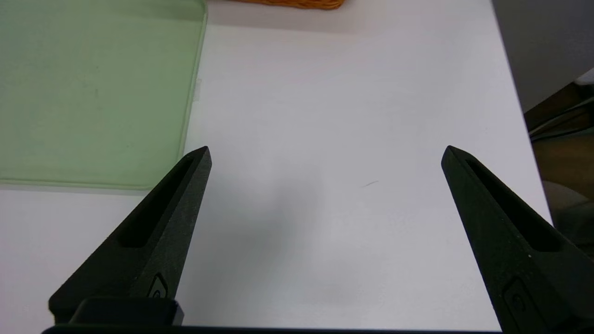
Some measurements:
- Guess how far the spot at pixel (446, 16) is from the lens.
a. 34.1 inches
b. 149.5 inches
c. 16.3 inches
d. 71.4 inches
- c
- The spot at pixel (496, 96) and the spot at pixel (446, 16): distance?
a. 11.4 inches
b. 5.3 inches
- b
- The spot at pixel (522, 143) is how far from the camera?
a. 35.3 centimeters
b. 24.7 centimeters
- a
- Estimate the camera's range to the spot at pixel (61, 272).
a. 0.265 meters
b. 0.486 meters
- a
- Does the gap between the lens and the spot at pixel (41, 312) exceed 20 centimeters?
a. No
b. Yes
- b
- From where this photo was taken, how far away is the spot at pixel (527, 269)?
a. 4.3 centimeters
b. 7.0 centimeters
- b
